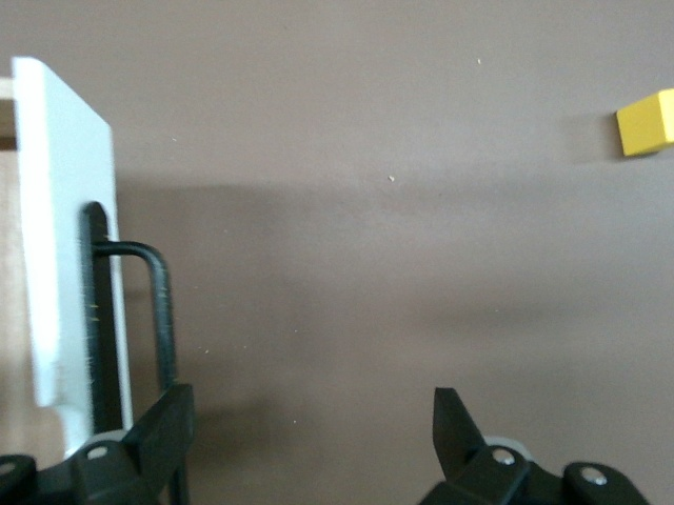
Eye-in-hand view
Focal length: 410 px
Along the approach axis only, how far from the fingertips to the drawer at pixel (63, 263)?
7mm in the pointing direction.

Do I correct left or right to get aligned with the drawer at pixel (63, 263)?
Confirmed: left.

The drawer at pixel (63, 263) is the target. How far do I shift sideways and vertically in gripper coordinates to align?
Go 104mm to the left and 59mm up.

